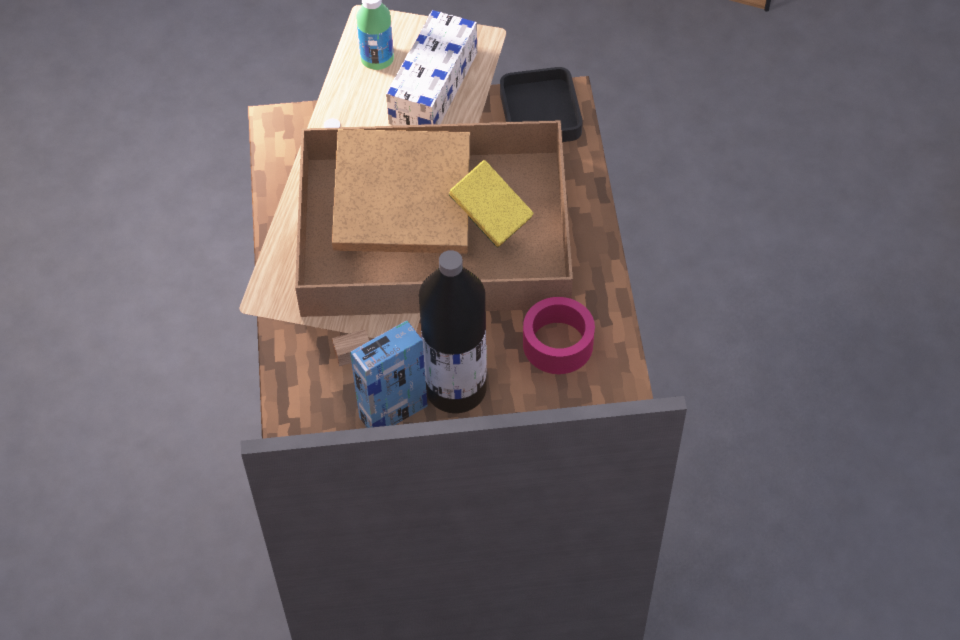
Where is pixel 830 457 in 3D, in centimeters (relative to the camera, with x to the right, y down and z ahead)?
(66.0, 25.9, 303.2)

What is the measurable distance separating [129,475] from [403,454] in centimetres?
108.1

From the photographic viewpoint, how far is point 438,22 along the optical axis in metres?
2.609

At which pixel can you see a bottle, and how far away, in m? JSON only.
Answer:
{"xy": [375, 35], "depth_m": 2.583}

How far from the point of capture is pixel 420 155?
241.5cm

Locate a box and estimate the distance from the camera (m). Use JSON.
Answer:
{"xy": [432, 71], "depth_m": 2.550}

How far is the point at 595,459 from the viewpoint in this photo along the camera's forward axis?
2.178 m

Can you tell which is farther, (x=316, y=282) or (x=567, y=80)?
(x=567, y=80)

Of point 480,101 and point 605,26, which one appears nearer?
point 480,101

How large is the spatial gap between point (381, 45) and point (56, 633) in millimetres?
1186

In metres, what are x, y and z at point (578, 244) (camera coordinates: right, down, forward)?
(0.150, -0.115, 2.449)

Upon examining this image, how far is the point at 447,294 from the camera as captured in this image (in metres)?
2.073

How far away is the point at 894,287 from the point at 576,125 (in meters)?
0.987

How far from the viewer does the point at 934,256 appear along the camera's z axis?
3288 mm

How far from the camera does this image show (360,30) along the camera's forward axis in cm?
258.7

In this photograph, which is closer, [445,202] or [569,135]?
[445,202]

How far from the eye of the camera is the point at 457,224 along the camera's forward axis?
2376 mm

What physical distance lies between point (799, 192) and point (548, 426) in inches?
58.14

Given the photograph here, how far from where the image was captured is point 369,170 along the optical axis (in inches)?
94.67
